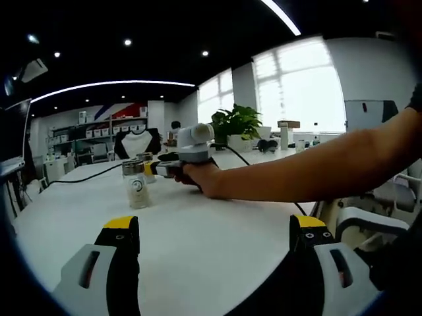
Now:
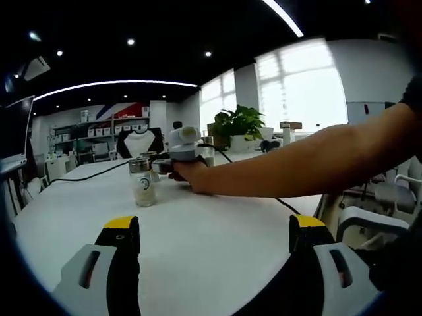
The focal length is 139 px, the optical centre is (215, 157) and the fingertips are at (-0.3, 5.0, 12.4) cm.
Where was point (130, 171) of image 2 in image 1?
[124, 173]
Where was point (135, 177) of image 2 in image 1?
[128, 179]
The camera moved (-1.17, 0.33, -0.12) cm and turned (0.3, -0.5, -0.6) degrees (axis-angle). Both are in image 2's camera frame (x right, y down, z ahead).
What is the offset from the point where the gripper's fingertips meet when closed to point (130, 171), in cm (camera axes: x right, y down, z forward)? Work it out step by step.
In image 1: (124, 173)
Lens distortion: too large to triangulate
Estimated depth ≈ 21.3 cm
Right of the camera ≈ -15.0 cm
Down from the camera ≈ 2.5 cm
From the fingertips = (right, down, depth) - fingertips = (-15.0, 2.5, 21.3) - (-0.3, 5.0, 12.4) = (-14.7, -2.5, 8.9) cm
Between the fingers? no
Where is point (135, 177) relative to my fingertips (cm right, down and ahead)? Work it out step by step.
In image 1: (128, 179)
Lens distortion: too large to triangulate
Estimated depth ≈ 21.3 cm
Right of the camera ≈ -14.0 cm
Down from the camera ≈ 3.5 cm
From the fingertips = (right, down, depth) - fingertips = (-14.0, 3.5, 21.3) - (-0.3, 5.0, 12.4) = (-13.7, -1.5, 8.9) cm
Between the fingers? no
